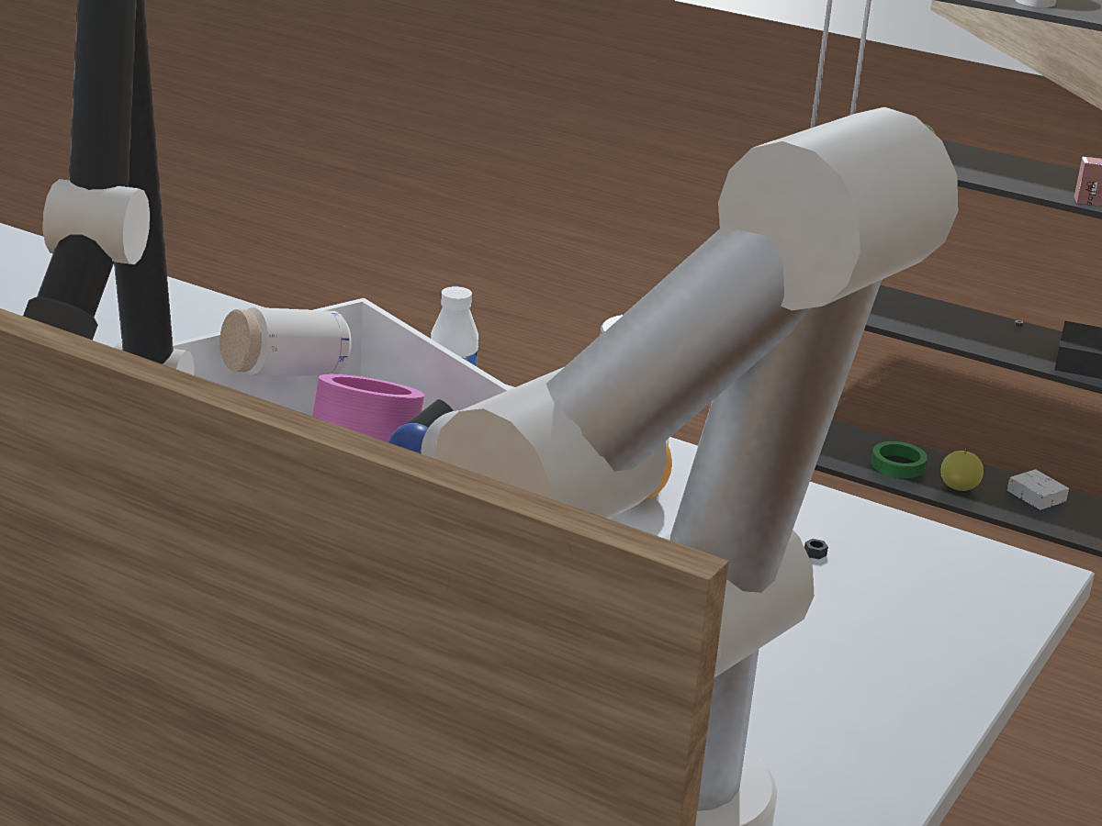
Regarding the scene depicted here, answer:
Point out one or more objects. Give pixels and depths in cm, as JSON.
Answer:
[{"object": "nut", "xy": [816, 549], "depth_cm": 173.3}, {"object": "jar", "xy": [285, 341], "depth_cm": 178.0}]

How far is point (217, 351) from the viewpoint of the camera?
5.949 feet

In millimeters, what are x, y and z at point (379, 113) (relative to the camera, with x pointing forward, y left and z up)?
(5164, 474, 830)

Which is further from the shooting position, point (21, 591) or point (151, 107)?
point (151, 107)

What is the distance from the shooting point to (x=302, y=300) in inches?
155.92

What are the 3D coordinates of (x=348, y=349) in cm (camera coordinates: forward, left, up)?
(182.4, 19.8, 6.2)

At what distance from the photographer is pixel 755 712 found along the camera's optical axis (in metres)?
1.51

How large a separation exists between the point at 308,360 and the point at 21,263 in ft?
2.00

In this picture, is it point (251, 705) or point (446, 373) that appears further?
point (446, 373)

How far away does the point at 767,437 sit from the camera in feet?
3.87

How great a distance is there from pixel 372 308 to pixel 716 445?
757 mm

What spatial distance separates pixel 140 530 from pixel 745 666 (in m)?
0.49

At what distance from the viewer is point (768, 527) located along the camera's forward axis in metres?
1.22

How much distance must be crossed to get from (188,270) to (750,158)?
311.1 cm

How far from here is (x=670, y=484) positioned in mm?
1850

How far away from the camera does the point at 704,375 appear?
1129 millimetres

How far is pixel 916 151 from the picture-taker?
111.3cm

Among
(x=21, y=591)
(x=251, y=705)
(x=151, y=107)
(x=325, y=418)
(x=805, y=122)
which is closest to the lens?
(x=251, y=705)
